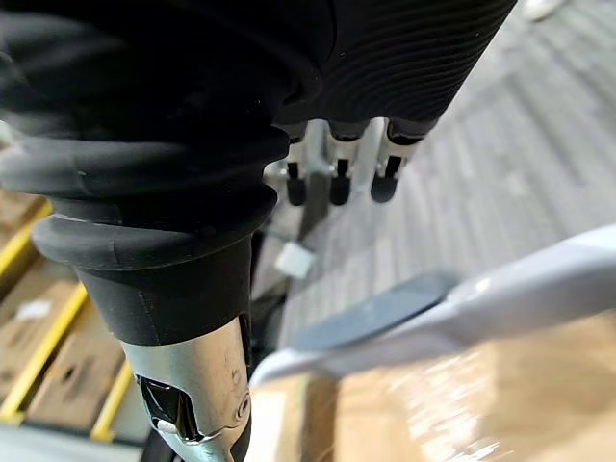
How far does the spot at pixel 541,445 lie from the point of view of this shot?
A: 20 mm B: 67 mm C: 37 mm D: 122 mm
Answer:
D
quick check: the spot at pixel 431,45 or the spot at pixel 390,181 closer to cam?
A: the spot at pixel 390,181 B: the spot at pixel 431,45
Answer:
B
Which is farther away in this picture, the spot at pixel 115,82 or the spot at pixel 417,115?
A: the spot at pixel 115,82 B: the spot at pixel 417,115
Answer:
B
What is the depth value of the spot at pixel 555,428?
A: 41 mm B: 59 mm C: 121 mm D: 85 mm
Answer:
C
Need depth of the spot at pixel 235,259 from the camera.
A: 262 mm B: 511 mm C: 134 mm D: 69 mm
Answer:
D
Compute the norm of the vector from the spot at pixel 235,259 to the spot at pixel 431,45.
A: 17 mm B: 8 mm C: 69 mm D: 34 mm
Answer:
C
